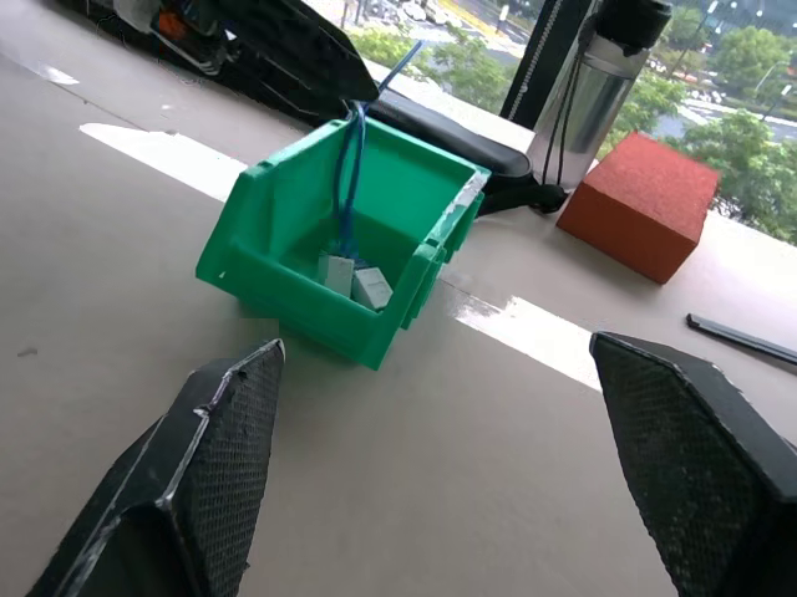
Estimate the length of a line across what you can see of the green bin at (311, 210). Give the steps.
Real size ≈ 12.7 cm
Edges: (239, 175), (437, 273)
Size in pixels = √((437 - 239)² + (273 - 175)²) = 221 px
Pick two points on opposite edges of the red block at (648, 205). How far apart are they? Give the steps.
Real size ≈ 12.0 cm
Edges: (591, 173), (700, 235)
Size in pixels = √((700 - 591)² + (235 - 173)²) = 125 px
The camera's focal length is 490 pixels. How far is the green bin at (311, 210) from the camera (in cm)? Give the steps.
Distance from the camera = focal length × real size / size in pixels = 490 × 12.7 / 221 = 28.2 cm
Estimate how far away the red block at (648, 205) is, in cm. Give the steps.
Distance from the camera = focal length × real size / size in pixels = 490 × 12.0 / 125 = 47.0 cm
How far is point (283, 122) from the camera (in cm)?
52.3
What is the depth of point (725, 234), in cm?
60.6
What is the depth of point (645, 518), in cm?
8.1
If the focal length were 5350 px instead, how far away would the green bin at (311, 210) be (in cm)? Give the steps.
Distance from the camera = focal length × real size / size in pixels = 5350 × 12.7 / 221 = 307.4 cm
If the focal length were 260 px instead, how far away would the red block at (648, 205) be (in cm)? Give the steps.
Distance from the camera = focal length × real size / size in pixels = 260 × 12.0 / 125 = 25.0 cm
